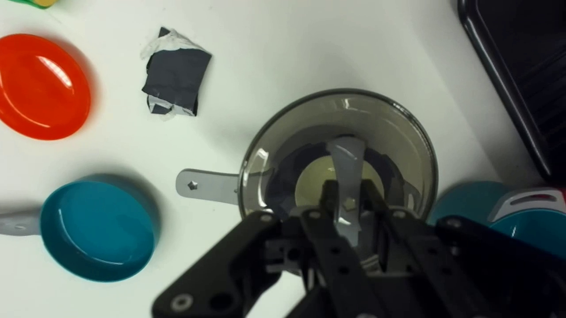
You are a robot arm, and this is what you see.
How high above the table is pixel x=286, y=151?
Its height is 0.139 m.
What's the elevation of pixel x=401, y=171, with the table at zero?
Its height is 0.141 m.
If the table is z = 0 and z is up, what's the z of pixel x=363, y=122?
It's 0.139 m up.
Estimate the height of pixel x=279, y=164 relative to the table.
It's 0.140 m up.
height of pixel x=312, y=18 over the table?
It's 0.000 m up.
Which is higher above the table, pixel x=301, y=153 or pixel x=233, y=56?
It's pixel x=301, y=153.
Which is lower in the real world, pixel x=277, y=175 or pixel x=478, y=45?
It's pixel x=478, y=45.
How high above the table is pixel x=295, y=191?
It's 0.143 m up.
